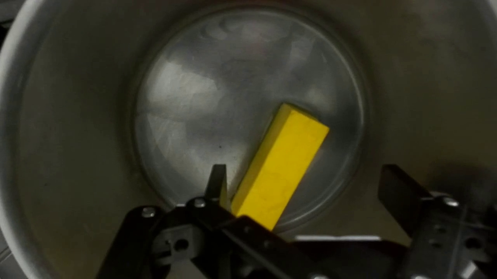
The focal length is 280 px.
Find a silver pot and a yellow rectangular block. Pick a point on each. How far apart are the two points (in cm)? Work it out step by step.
Silver pot: pixel (13, 96), depth ≈ 8.7 cm
Yellow rectangular block: pixel (281, 166), depth ≈ 17.1 cm
Offset in the image plane ≈ 9.6 cm
Depth offset = 17.1 - 8.7 = 8.4 cm
Straight-line distance = √(offset in the image plane² + depth offset²) = √(9.6² + 8.4²) = 12.8 cm
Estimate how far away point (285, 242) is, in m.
0.086
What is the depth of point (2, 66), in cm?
8.2
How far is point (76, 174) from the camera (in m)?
0.129
